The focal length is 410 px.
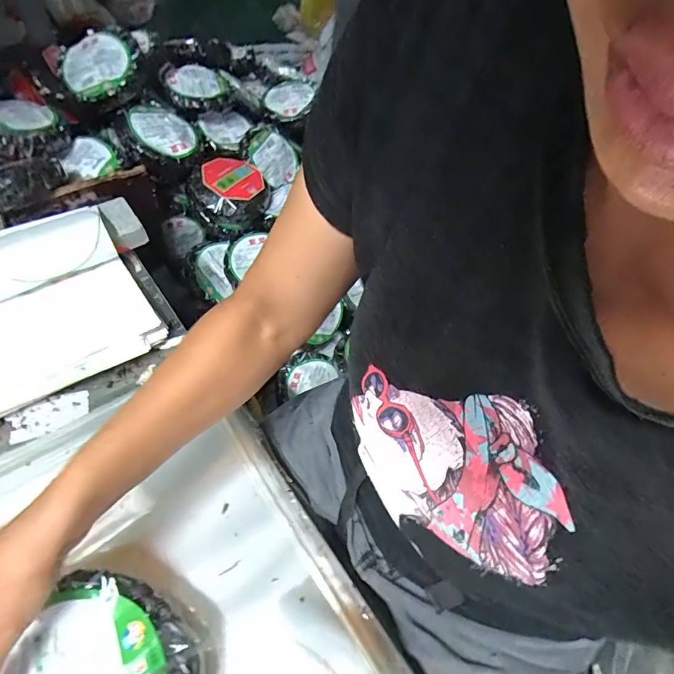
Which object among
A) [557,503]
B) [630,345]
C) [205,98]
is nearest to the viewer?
[630,345]

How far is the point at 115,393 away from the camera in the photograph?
0.523 meters

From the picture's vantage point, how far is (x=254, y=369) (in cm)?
38.2

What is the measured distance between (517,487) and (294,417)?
13.99 inches

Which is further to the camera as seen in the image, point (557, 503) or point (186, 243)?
point (186, 243)

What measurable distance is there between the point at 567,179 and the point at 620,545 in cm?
16.7

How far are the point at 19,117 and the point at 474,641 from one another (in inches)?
43.61

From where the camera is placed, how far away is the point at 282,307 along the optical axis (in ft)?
1.146

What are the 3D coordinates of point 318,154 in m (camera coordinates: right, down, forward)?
(-0.012, -0.112, 0.253)

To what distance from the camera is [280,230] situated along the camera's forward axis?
12.21 inches

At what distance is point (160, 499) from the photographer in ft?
1.459

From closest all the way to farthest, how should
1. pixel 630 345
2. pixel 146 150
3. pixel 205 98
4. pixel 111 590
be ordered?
pixel 630 345 → pixel 111 590 → pixel 146 150 → pixel 205 98

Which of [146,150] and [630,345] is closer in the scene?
[630,345]

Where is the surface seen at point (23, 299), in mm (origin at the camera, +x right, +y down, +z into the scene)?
(-451, -55, 595)

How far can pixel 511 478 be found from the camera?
226 mm

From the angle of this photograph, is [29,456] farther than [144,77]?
No

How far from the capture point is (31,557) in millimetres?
270

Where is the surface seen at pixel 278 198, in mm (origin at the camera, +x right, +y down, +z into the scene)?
(-147, -350, 1040)

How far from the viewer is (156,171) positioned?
983 mm

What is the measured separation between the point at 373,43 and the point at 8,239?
2.137ft

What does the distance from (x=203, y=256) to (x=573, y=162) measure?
0.940 meters

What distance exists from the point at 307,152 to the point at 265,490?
0.338 m

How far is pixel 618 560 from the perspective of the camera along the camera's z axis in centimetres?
19.7
